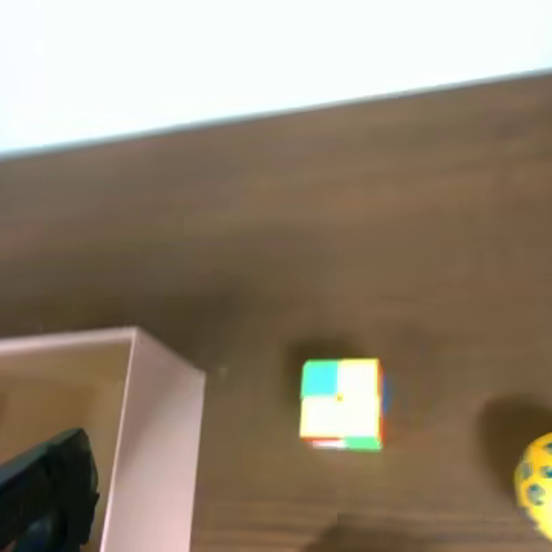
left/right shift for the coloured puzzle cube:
right 0.5 cm
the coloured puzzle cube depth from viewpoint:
33.0 cm
